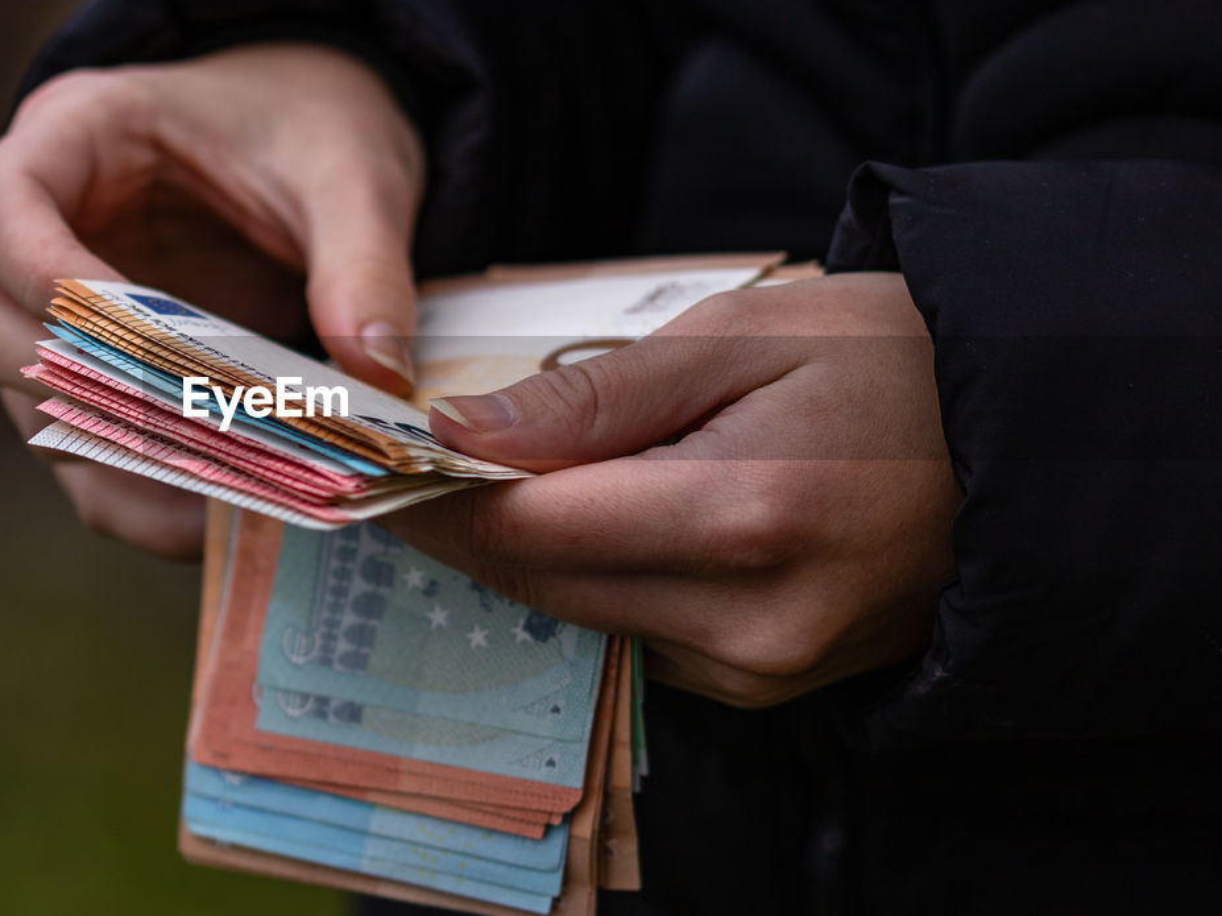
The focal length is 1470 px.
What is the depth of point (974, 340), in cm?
20.4
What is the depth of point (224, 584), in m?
0.272
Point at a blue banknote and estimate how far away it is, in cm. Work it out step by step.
Position in the image: (381, 820)
Edges: (185, 779), (563, 857)
Apparent span = sqrt((563 - 185)**2 + (857 - 779)**2) = 386 px
Real span ~ 6.6 cm
Distance = focal length * real span / apparent span = 1470 * 6.6 / 386 = 25.1 cm
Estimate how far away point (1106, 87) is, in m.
0.245
